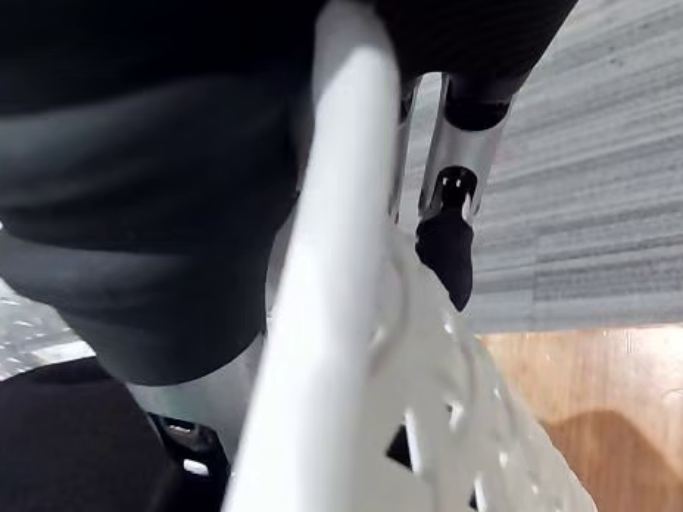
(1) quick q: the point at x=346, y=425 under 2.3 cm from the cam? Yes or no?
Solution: No.
